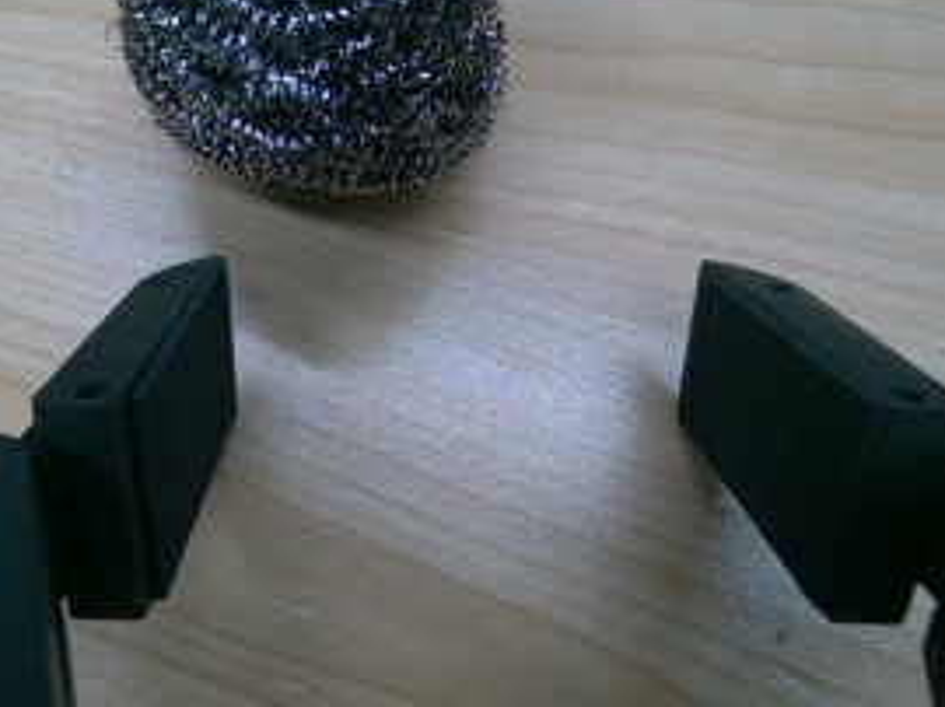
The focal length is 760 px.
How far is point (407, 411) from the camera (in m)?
0.109
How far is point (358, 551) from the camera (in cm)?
10.0
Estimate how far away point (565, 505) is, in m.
0.103
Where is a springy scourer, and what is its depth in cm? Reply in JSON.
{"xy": [313, 19], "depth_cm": 8.9}
